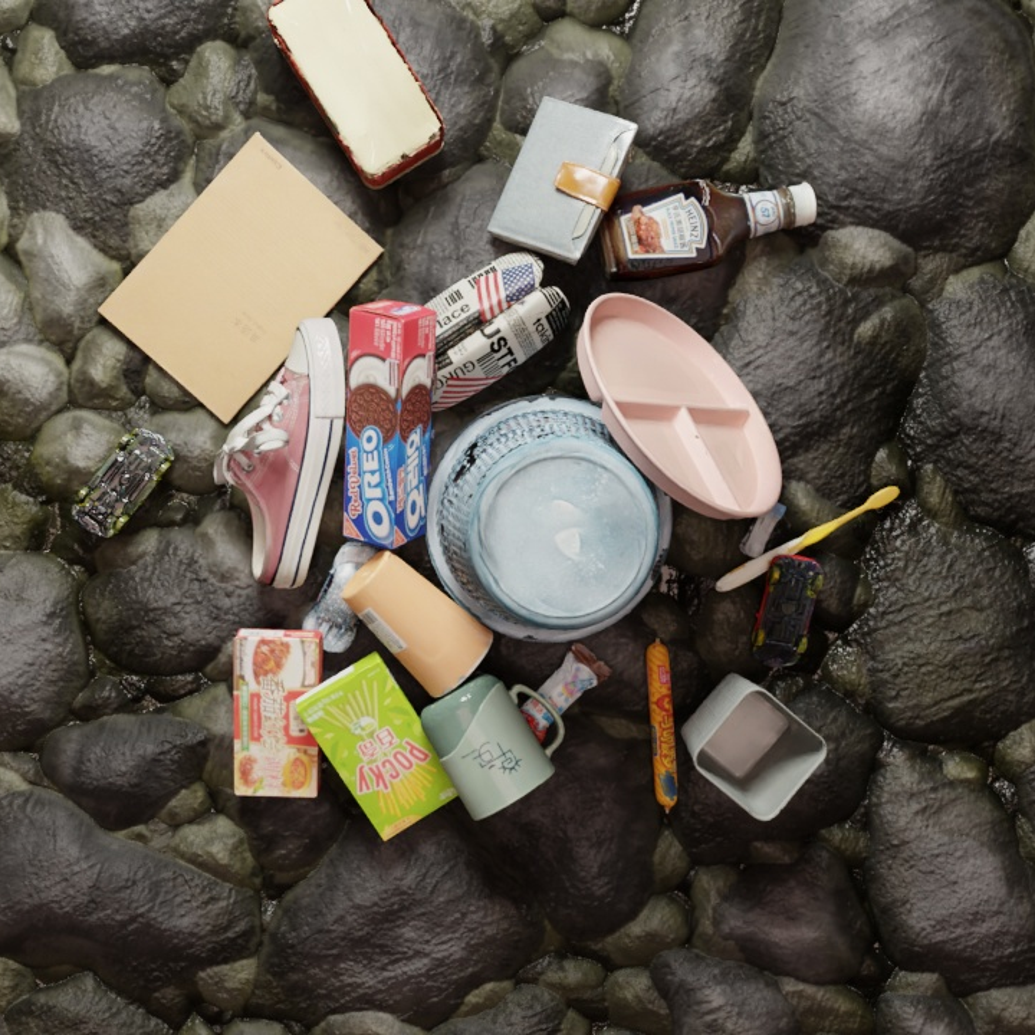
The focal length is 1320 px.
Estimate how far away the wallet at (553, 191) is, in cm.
114.9
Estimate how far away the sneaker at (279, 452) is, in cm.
113.9
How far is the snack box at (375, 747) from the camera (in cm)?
117.8
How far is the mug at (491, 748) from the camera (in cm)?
116.3
